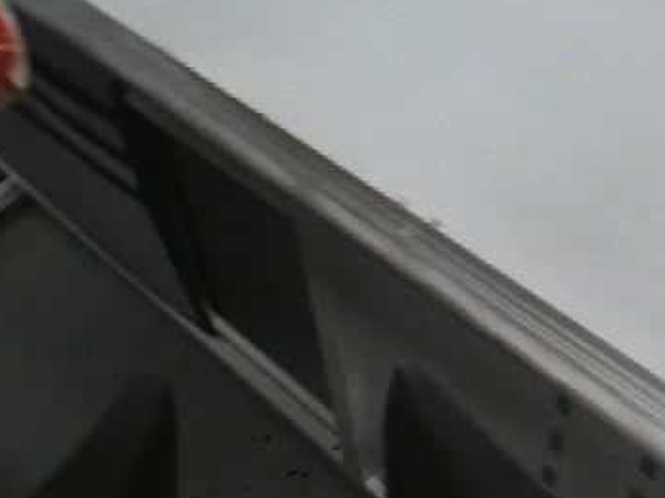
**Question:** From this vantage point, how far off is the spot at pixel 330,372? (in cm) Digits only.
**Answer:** 59.1

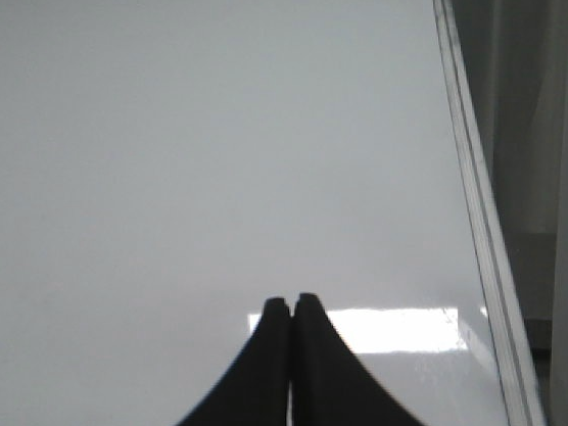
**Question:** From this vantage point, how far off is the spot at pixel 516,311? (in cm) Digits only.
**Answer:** 31.6

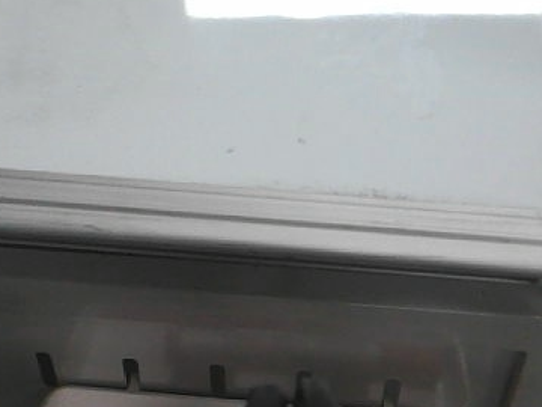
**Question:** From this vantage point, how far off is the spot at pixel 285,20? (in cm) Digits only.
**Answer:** 23.7

